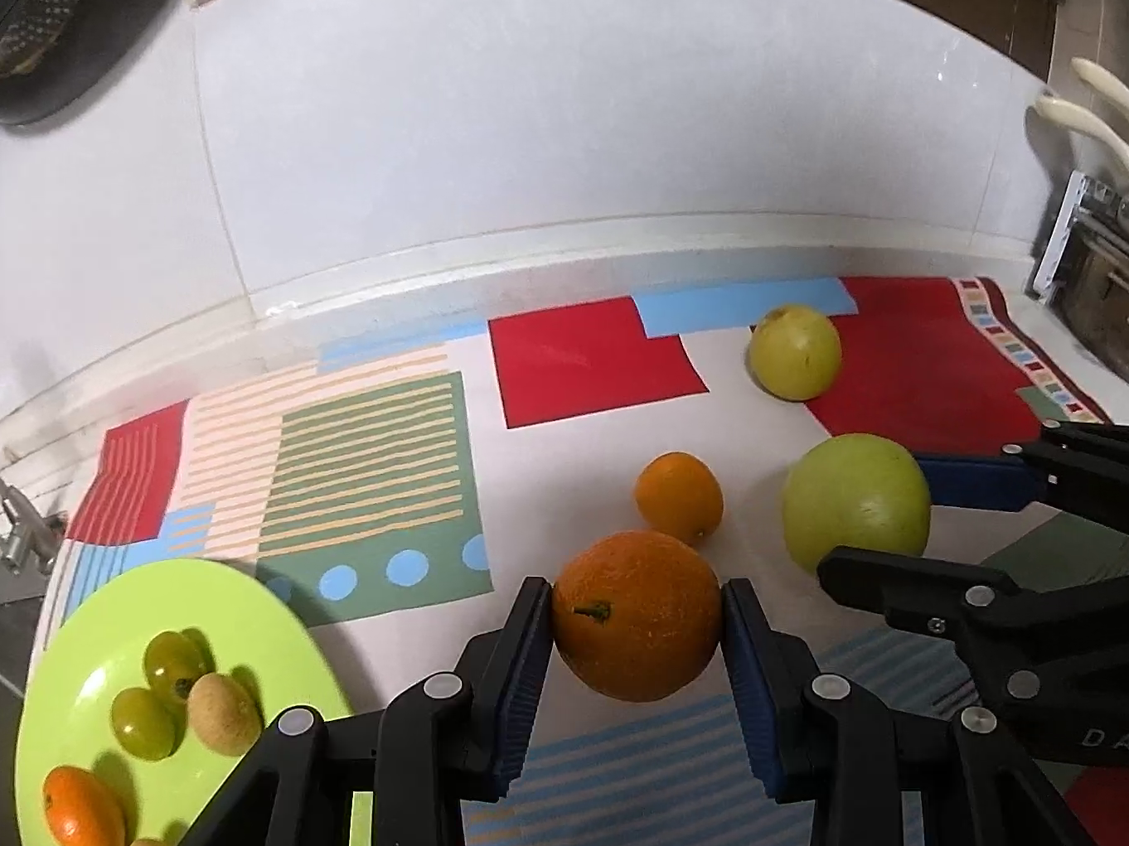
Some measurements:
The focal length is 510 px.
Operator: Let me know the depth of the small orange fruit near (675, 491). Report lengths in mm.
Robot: Approx. 184mm
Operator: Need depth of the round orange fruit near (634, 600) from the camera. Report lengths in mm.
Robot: Approx. 103mm
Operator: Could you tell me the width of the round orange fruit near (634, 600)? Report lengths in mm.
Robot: Approx. 37mm
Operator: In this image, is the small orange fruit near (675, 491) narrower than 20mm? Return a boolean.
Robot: False
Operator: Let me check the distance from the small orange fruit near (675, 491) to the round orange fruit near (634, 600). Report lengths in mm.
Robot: Approx. 85mm
